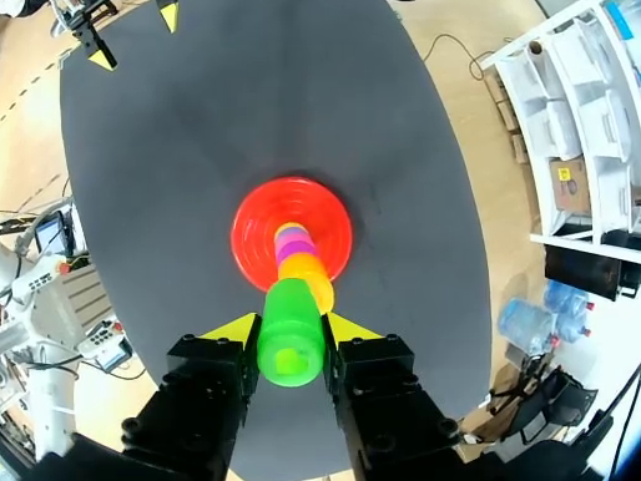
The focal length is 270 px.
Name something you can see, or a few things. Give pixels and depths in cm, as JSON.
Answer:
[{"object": "green cylinder", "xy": [289, 355], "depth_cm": 8.7}]

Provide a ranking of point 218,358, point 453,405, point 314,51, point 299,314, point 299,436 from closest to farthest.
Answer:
point 218,358 → point 299,314 → point 314,51 → point 299,436 → point 453,405

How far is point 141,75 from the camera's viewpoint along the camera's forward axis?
0.305 metres

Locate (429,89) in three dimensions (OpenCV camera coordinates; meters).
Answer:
(0.193, -0.254, 0.370)

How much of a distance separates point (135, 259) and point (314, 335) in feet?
1.304

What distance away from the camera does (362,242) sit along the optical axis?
394 millimetres

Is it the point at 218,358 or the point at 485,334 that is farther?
the point at 485,334

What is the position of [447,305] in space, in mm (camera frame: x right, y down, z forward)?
(230, 121, 430)

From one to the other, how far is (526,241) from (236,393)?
1894 millimetres

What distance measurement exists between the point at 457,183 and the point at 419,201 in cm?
8.3

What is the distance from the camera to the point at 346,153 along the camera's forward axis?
14.62 inches

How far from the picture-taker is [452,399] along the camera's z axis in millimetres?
471

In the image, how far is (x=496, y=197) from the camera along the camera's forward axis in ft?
4.185

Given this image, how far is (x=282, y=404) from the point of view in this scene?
419mm

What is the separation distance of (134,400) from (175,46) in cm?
197.1

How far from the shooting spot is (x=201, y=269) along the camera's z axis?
14.58 inches

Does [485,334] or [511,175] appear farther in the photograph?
[511,175]

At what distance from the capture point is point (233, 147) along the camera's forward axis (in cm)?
35.0
